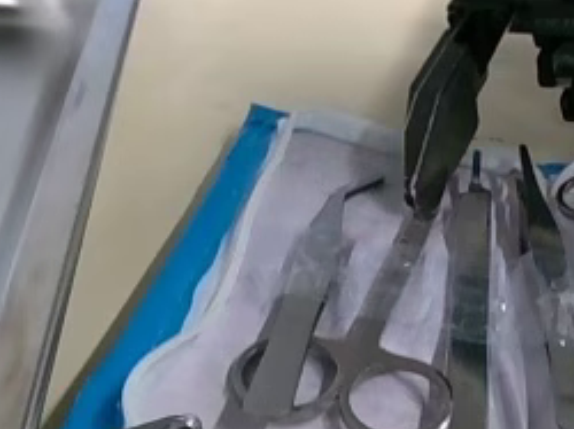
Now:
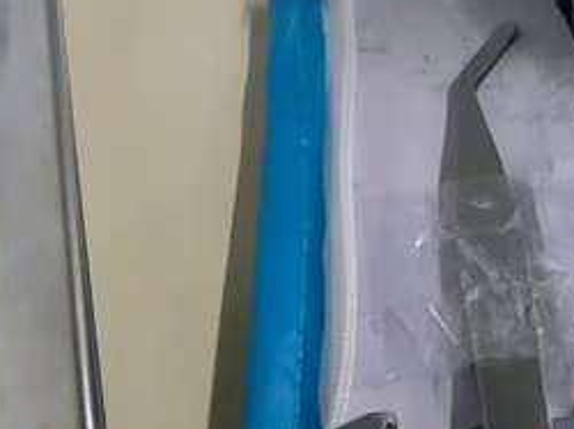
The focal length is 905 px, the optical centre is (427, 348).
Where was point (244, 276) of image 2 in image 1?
[175, 257]
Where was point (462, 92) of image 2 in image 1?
[336, 197]
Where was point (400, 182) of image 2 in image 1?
[281, 230]
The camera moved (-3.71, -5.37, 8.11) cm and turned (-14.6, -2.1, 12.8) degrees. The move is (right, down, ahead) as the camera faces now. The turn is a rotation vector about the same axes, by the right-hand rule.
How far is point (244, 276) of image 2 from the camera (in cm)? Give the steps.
In image 1: (175, 257)
Lens distortion: small
With the camera's turn undone = (175, 257) rotated by (14.6, 2.1, -12.8) degrees = (157, 76)
Parallax in y = 76 - 276 = -200 px
Pixels from centre = 76 - 348 = -272 px
Depth = (focal length × move down - pixels from centre × move ahead) / parallax = (905 × (-5.37) - (-272) × 8.11) / (-200) = (-4859.85 - (-2205.92)) / (-200) = -2653.93 / (-200) = 13.3 cm
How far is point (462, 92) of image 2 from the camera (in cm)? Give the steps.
In image 1: (336, 197)
Lens distortion: small
With the camera's turn undone = (336, 197) rotated by (14.6, 2.1, -12.8) degrees = (303, -30)
Parallax in x = 303 - 462 = -159 px
Pixels from centre = 303 - 427 = -124 px
Depth = (focal length × move right - pixels from centre × move ahead) / parallax = (905 × (-3.71) - (-124) × 8.11) / (-159) = (-3357.55 - (-1005.64)) / (-159) = -2351.91 / (-159) = 14.8 cm
